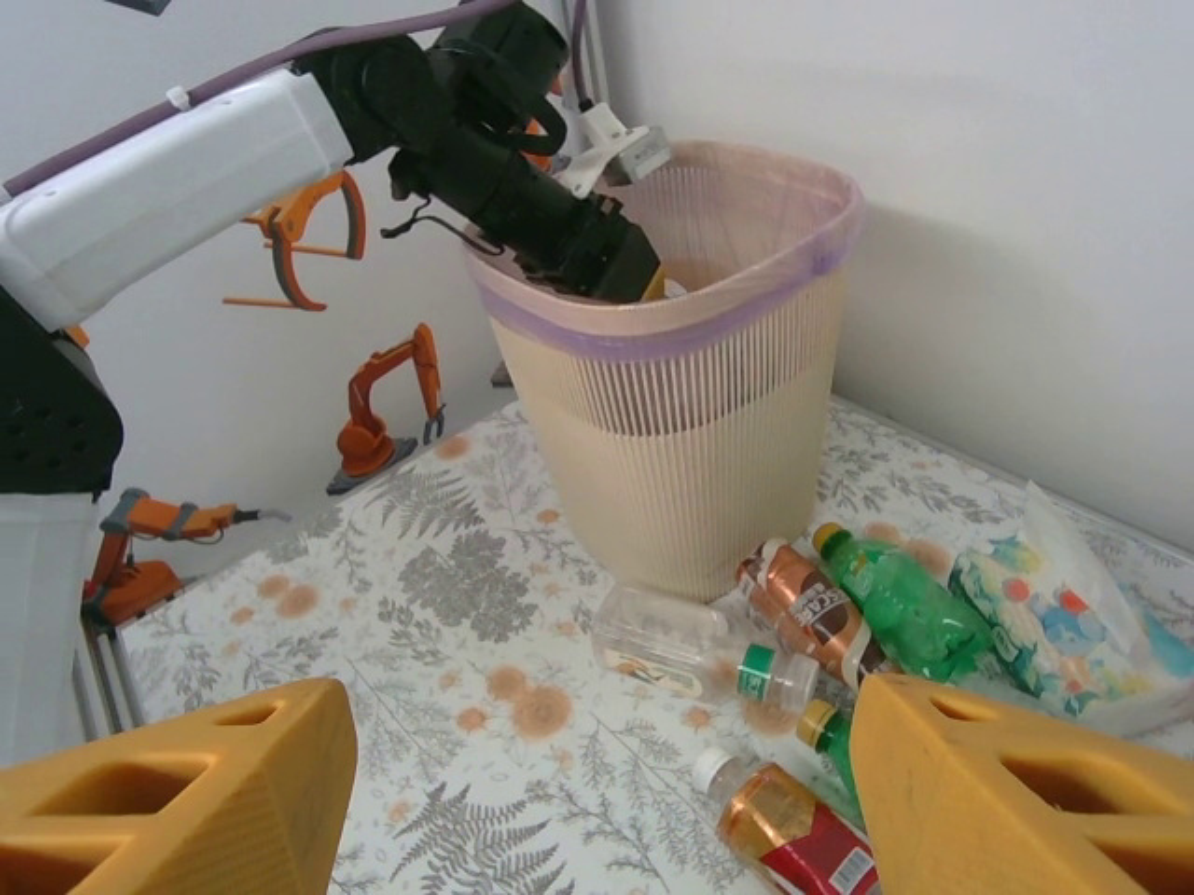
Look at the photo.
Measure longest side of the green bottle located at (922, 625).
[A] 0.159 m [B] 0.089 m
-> A
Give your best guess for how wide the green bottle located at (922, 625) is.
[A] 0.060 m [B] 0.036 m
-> A
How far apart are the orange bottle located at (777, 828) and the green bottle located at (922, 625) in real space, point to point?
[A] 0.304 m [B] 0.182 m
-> B
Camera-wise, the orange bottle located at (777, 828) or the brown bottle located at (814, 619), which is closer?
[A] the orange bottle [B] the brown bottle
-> A
